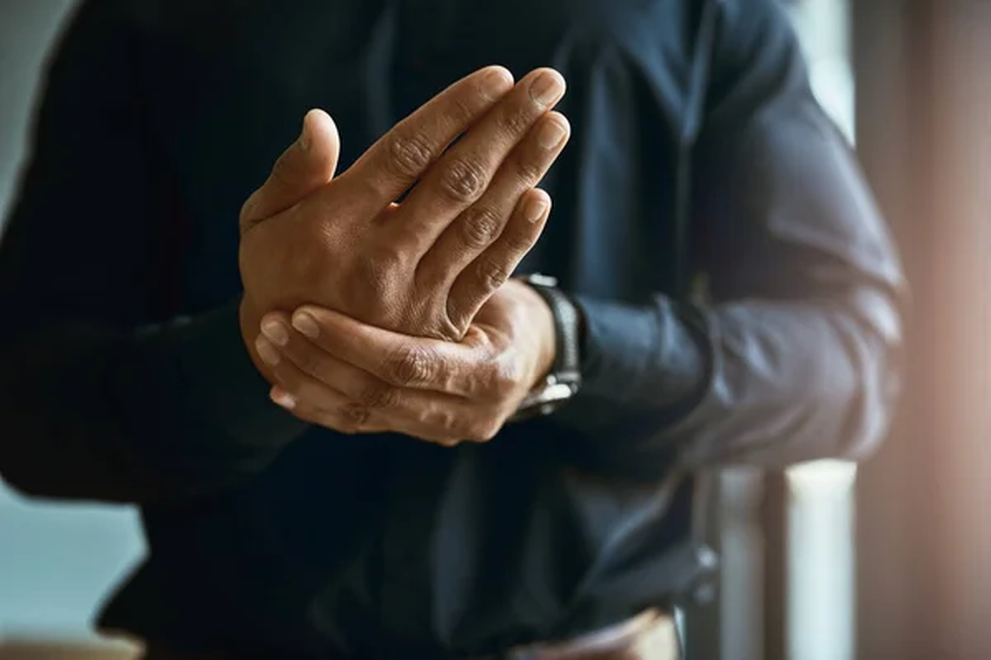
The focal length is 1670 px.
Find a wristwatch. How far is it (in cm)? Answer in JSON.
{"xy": [564, 353], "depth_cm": 80.5}
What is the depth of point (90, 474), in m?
0.911
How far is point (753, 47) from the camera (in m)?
0.952
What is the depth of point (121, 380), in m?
0.883
